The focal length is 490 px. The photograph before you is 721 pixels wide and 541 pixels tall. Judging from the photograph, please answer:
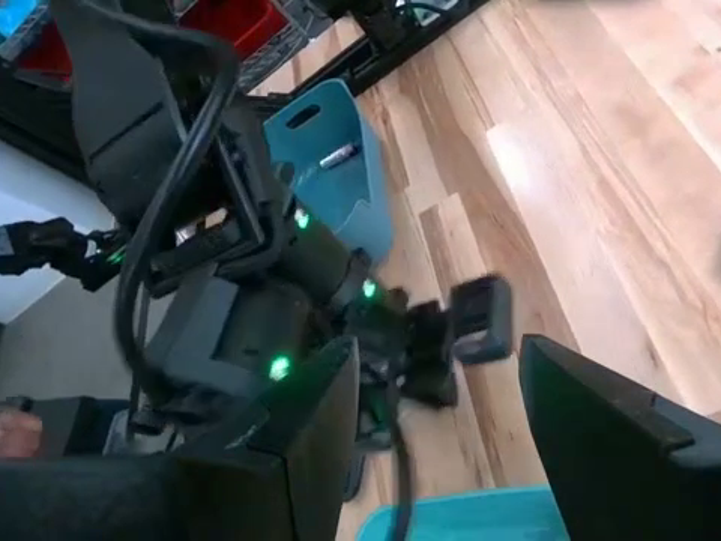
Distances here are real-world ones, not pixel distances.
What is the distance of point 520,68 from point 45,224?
705mm

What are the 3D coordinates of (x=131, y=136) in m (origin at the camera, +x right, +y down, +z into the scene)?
(-0.094, -0.055, 0.209)

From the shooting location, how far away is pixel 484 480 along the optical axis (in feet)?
1.096

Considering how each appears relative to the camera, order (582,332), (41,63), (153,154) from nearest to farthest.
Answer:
(153,154) → (582,332) → (41,63)

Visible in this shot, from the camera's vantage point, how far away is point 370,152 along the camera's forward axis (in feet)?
1.580

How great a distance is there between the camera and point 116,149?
8.27 inches

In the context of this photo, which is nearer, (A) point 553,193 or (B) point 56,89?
(A) point 553,193

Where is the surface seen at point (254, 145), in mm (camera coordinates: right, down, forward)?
(-46, -55, 217)

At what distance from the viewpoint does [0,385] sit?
3.037 metres

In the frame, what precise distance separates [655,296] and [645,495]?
299mm

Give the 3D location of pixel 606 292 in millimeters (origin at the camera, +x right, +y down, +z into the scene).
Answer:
(174, 15, 332)

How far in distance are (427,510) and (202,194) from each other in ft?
0.705

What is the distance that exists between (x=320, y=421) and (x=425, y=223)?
0.402 meters

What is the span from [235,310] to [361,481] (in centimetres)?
24.1

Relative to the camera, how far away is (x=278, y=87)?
0.747 m

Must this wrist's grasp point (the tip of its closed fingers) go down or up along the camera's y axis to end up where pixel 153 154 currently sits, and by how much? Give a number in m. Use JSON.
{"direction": "up", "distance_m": 0.067}

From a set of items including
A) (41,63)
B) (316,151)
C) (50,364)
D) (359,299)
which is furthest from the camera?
(50,364)

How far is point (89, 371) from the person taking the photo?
7.961ft

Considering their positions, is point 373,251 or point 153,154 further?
point 373,251

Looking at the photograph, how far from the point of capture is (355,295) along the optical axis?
263 millimetres

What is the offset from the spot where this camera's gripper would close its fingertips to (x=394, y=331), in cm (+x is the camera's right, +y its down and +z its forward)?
(0.1, 1.7, 18.1)

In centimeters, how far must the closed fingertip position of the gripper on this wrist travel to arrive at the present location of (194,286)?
14.2

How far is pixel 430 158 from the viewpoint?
0.494m

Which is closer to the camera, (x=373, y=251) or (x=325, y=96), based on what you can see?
(x=373, y=251)

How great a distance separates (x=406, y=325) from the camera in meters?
0.299

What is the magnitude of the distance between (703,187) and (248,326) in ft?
1.033

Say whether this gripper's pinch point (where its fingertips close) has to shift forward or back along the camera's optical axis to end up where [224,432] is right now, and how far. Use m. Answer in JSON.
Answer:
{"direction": "back", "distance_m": 0.042}
